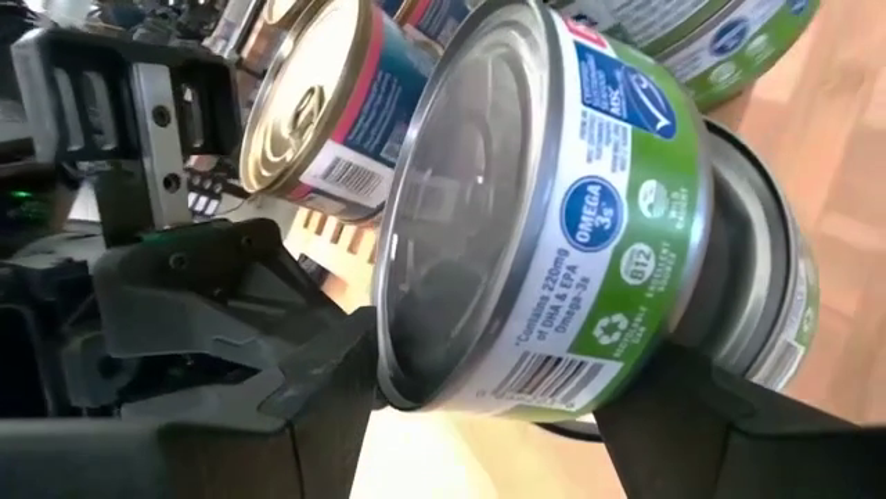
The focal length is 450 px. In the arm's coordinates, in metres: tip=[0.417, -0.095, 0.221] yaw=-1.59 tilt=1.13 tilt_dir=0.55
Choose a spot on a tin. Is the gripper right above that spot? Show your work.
Tin: pixel (724, 56)
Spot straight below the gripper: (487, 327)
Offset right in the picture ≈ 0.062 m
Offset up in the picture ≈ 0.068 m
Picture right, in the arm's axes = (cos(yaw), sin(yaw)) = (cos(-1.59), sin(-1.59)) = (-0.019, -1.000)
Picture up, in the arm's axes = (-sin(yaw), cos(yaw)) = (1.000, -0.019)
Move = offset right × picture right + offset up × picture up = 0.062 × (-0.019, -1.000) + 0.068 × (1.000, -0.019) = (0.067, -0.063) m
New position = tip + move = (0.417, -0.095) + (0.067, -0.063) = (0.484, -0.158) m
Distance to move = √(0.067² + (-0.063)²) = 0.092 m
Lined up (within 0.02 m)? 0.092 ≥ 0.02, so no
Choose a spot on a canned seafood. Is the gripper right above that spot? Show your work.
Canned seafood: pixel (543, 237)
Spot straight below the gripper: (487, 327)
Offset right in the picture ≈ 0.040 m
Offset up in the picture ≈ -0.005 m (measured in the arm's xy plane; from this camera angle, the point appears above the landing spot)
Picture right, in the arm's axes = (cos(yaw), sin(yaw)) = (cos(-1.59), sin(-1.59)) = (-0.019, -1.000)
Picture up, in the arm's axes = (-sin(yaw), cos(yaw)) = (1.000, -0.019)
Move = offset right × picture right + offset up × picture up = 0.040 × (-0.019, -1.000) + (-0.005) × (1.000, -0.019) = (-0.006, -0.040) m
New position = tip + move = (0.417, -0.095) + (-0.006, -0.040) = (0.411, -0.135) m
Distance to move = √((-0.006)² + (-0.040)²) = 0.040 m
Lined up (within 0.02 m)? 0.040 ≥ 0.02, so no
